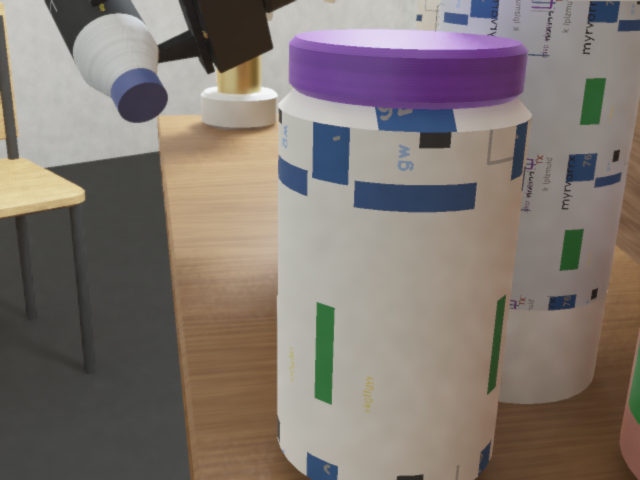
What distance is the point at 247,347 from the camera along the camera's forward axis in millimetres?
333

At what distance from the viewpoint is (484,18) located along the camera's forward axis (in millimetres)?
257

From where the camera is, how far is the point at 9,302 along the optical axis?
2224mm

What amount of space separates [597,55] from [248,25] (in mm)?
285

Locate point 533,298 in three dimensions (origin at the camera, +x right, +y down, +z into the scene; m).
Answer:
(0.079, 0.022, 0.279)

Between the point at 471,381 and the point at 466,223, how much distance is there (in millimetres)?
51

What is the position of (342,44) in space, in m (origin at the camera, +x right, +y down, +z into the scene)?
(0.006, -0.051, 0.197)

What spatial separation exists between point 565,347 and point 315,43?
0.159m

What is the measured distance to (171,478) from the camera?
1.477 metres

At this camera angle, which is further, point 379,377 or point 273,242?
point 273,242

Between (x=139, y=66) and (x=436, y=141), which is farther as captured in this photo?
(x=139, y=66)

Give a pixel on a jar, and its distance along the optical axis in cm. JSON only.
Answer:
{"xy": [396, 249], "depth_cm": 20.2}

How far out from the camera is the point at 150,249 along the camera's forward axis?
8.744 ft

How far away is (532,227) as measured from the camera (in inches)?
10.64

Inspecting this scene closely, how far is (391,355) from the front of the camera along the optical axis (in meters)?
0.213

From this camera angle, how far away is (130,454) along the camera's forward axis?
154.6 centimetres

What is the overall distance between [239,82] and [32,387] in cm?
127.8

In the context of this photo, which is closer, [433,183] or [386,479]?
[433,183]
